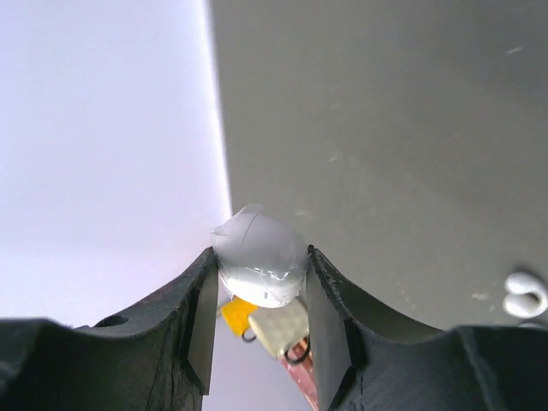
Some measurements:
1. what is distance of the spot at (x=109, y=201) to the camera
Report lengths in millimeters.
Around 531 millimeters
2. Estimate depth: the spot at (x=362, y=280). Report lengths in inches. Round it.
Around 15 inches
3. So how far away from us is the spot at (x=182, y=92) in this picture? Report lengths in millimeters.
Around 476 millimeters
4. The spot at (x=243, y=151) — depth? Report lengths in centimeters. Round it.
Around 50 centimeters
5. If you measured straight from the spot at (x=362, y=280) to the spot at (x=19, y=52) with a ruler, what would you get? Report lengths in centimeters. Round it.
Around 43 centimeters
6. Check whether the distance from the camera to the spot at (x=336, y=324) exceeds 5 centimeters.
Yes
